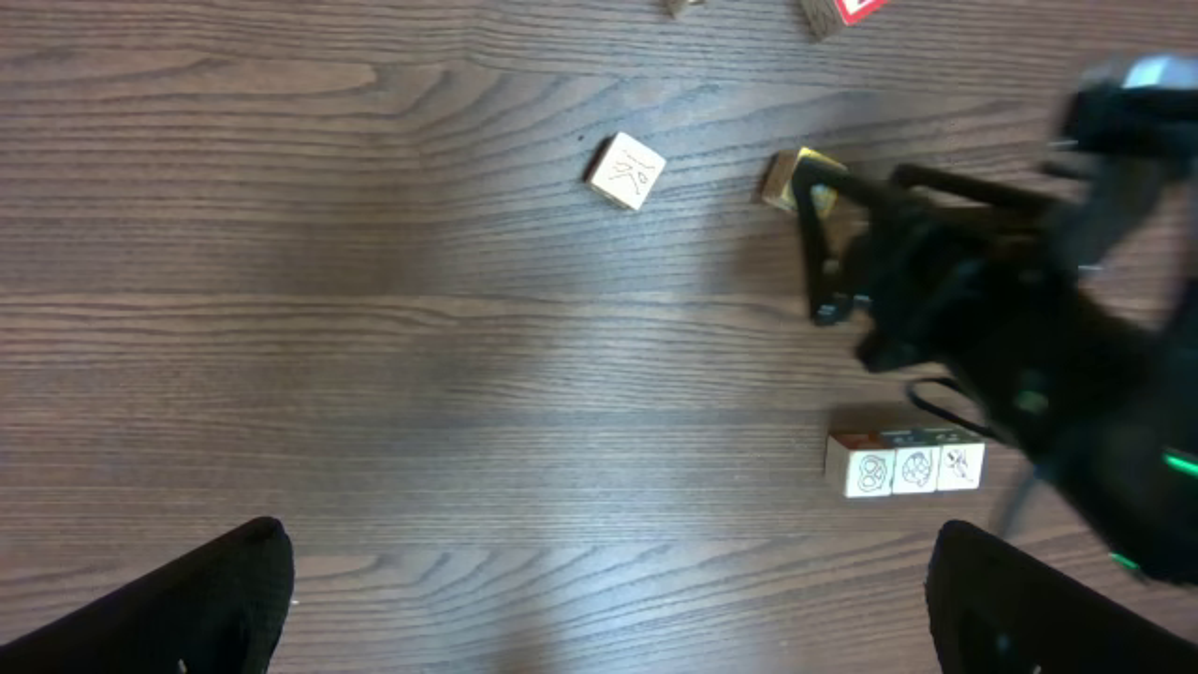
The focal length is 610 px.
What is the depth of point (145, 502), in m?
0.349
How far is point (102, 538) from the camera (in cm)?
35.0
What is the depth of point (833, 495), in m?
0.404
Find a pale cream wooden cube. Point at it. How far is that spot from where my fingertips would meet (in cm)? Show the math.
Where the fingertips would meet: pixel (595, 554), depth ≈ 9.5 cm
Pale cream wooden cube: pixel (629, 167), depth ≈ 31.5 cm
Ahead = object depth - fingertip depth = 31.5 - 9.5 = 22.0 cm
Right of the fingertips ≈ 1.6 cm
Down from the fingertips ≈ -12.2 cm
Straight-line distance = √(ahead² + right² + down²) = √(22.0² + 1.6² + (-12.2)²) = 25.2 cm
